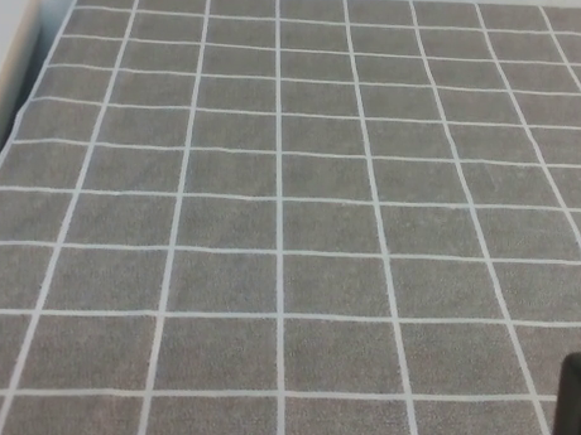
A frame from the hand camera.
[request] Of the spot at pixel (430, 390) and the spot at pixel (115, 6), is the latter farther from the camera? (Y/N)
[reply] Y.
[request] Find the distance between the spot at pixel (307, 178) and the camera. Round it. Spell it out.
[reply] Sixteen inches.
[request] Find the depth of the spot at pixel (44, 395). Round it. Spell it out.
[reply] Eleven inches.
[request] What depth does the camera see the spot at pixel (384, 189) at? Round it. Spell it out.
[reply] Sixteen inches.
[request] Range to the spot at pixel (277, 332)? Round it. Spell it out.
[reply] Thirteen inches.
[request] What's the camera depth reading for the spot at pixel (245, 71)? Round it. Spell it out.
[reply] Twenty inches.
